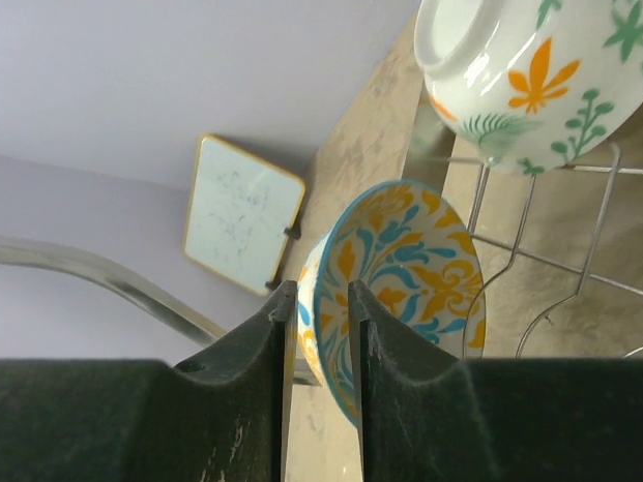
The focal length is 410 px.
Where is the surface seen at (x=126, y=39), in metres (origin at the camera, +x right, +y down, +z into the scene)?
(-0.248, -0.257, 0.517)

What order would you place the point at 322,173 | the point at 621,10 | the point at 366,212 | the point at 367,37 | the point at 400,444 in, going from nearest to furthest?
1. the point at 400,444
2. the point at 621,10
3. the point at 366,212
4. the point at 367,37
5. the point at 322,173

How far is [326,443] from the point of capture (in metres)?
0.495

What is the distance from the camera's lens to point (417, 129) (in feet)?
0.791

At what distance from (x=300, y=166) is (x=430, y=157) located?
0.555 meters

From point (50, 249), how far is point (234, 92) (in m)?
0.455

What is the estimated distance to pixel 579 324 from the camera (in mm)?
202

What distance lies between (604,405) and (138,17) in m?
0.580

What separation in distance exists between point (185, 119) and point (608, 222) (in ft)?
2.076

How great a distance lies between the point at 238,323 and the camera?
34.51 inches

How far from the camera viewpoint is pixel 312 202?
27.99 inches

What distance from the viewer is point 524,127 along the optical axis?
0.523 feet

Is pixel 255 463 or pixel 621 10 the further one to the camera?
pixel 621 10

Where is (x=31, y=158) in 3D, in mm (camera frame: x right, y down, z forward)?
(-592, -168, 828)

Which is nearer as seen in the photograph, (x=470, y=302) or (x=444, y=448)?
(x=444, y=448)

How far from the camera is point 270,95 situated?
1.966 feet

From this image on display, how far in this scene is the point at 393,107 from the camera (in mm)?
449
